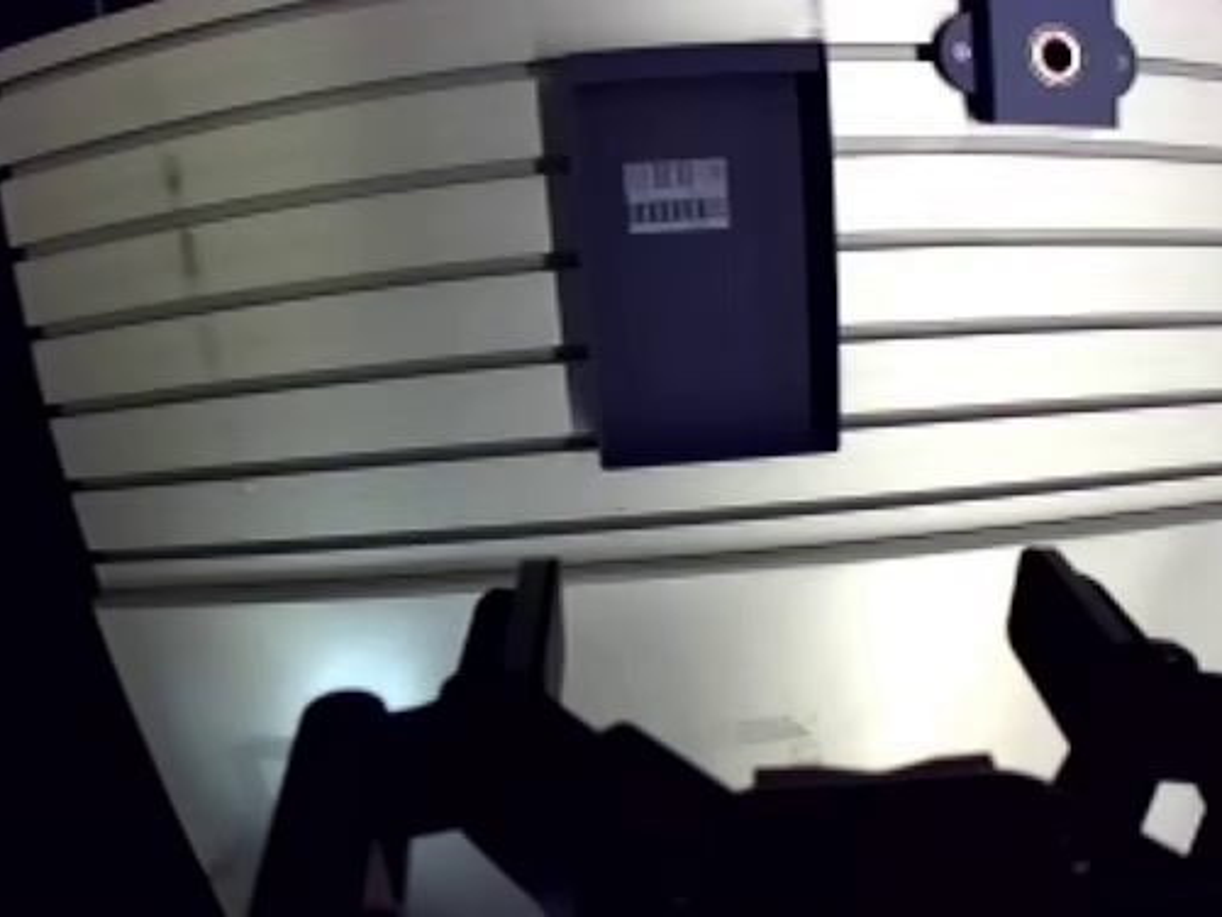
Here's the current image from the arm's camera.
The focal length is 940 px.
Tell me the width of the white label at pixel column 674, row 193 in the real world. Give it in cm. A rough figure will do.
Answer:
5 cm
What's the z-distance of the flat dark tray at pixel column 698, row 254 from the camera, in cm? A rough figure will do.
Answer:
46 cm
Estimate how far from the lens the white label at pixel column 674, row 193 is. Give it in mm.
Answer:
452 mm
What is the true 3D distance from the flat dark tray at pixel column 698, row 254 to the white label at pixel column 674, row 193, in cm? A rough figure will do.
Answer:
3 cm
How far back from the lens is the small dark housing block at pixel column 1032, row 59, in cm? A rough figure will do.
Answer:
41 cm
